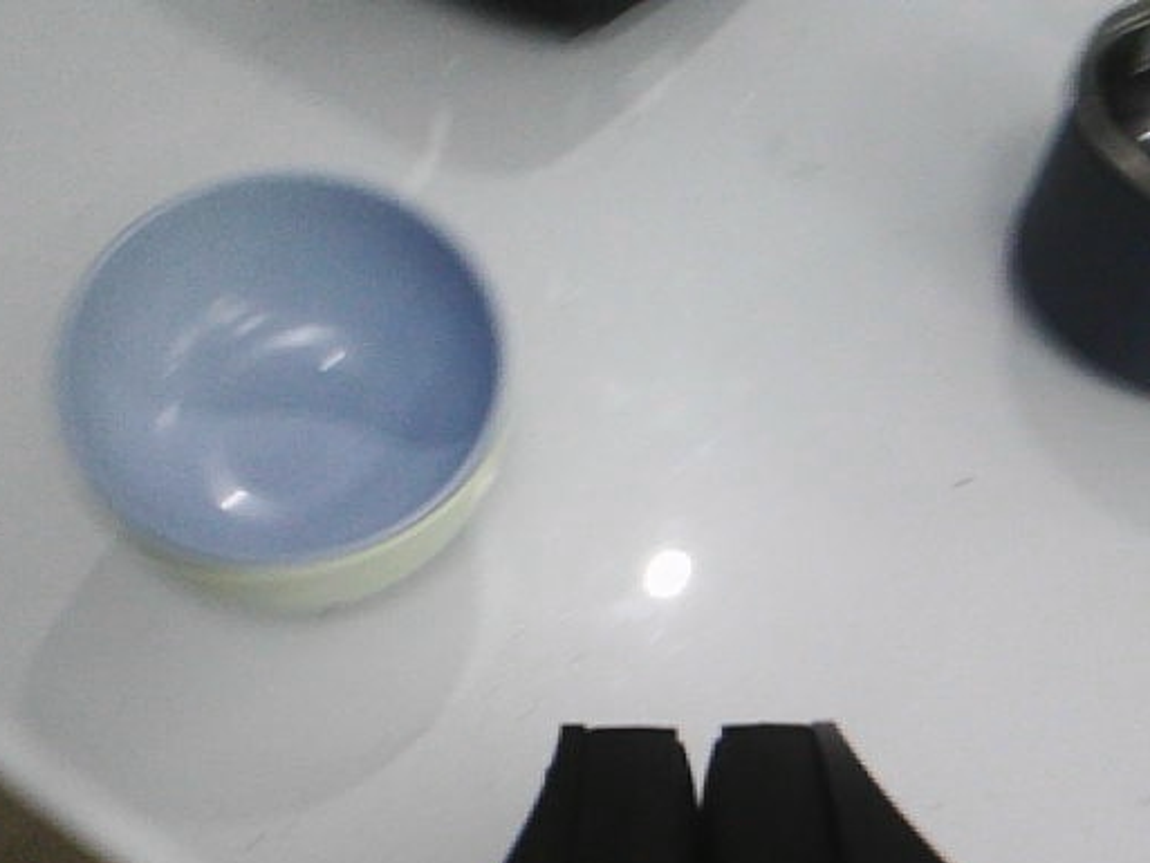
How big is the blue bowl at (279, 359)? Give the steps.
Real size ≈ 14.2 cm
Edge pixels: (280, 175), (280, 601)
Apparent size = 601 - 175 = 426 px
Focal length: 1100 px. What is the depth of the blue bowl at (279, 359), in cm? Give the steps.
Depth = focal length * real size / apparent size = 1100 * 14.2 / 426 = 36.7 cm
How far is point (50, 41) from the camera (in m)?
0.55
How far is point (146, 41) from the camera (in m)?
0.56
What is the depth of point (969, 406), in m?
0.47
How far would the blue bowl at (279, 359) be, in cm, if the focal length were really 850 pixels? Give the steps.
Depth = focal length * real size / apparent size = 850 * 14.2 / 426 = 28.3 cm
